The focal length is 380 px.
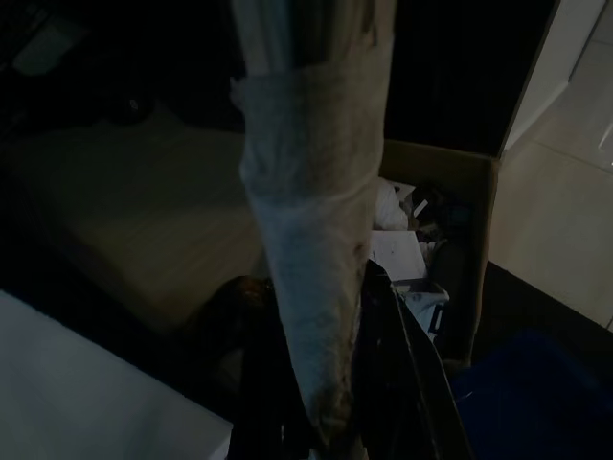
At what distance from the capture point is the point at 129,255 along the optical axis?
85.6cm

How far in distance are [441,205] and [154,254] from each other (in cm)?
62.5

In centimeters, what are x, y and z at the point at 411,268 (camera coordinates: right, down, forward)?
(16.9, 5.7, 62.6)

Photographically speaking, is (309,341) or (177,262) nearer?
(309,341)

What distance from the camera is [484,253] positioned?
606 mm

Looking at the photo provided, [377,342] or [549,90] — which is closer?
[377,342]

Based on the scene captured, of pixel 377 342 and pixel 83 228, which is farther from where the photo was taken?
pixel 83 228

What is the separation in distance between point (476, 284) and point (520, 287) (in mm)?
216

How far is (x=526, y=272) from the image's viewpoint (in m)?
0.75

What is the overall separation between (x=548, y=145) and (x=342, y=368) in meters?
1.05

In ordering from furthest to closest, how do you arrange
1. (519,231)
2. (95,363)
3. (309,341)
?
(519,231), (95,363), (309,341)

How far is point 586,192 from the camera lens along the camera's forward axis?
2.748 feet

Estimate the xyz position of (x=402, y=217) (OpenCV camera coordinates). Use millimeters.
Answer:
(179, -31, 725)

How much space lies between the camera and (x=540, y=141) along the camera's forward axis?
92.2 cm

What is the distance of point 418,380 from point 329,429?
1.7 cm

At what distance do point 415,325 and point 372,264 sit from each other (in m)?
0.01

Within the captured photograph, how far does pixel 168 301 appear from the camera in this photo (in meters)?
0.79

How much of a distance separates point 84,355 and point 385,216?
53.1 centimetres

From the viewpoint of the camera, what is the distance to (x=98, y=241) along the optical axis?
0.89 metres

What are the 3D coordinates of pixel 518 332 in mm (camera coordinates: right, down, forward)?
(376, 175, 681)

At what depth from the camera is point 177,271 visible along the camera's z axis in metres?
0.82

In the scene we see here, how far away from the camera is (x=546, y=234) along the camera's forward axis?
0.79 meters

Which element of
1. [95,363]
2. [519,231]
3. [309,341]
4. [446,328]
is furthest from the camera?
[519,231]
